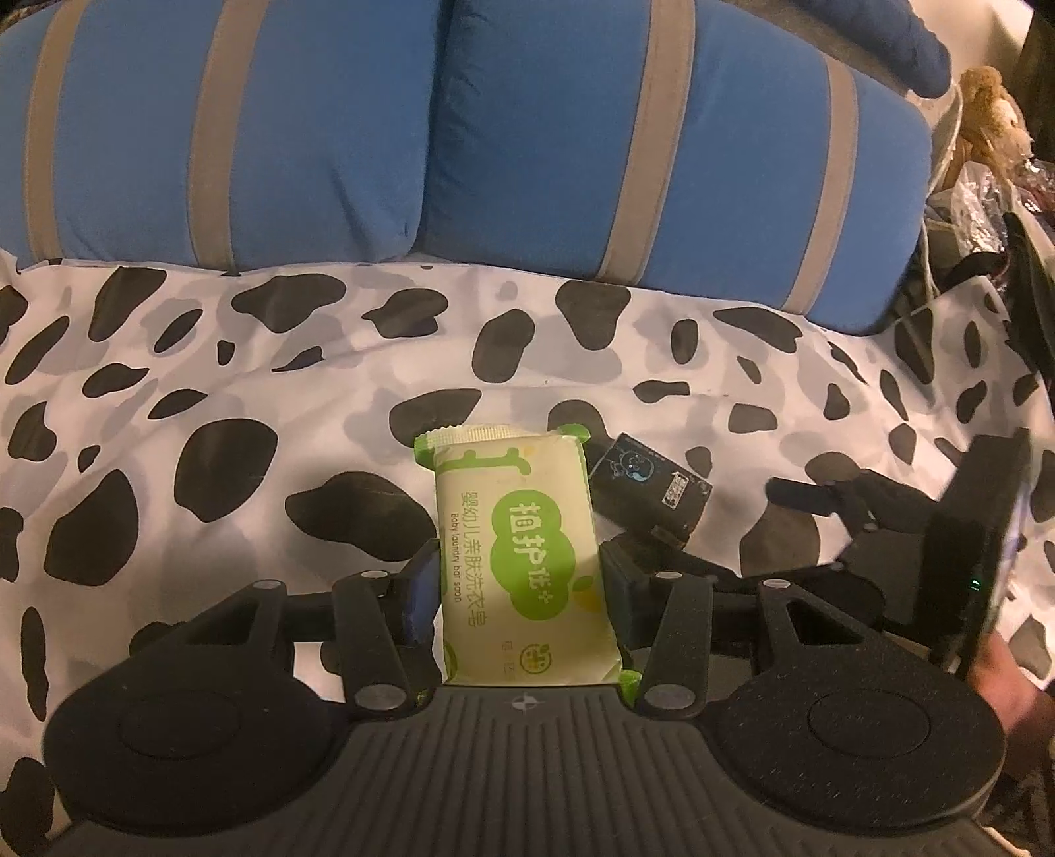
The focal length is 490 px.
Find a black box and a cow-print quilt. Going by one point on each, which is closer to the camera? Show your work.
Black box: pixel (639, 489), depth ≈ 28.9 cm
Cow-print quilt: pixel (203, 436), depth ≈ 26.1 cm
Compare the depths: 26.1 < 28.9
Closer to the camera: cow-print quilt
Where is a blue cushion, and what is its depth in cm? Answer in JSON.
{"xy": [540, 82], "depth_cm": 33.5}
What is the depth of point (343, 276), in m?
0.401
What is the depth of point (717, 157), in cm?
37.6
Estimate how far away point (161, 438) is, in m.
0.254
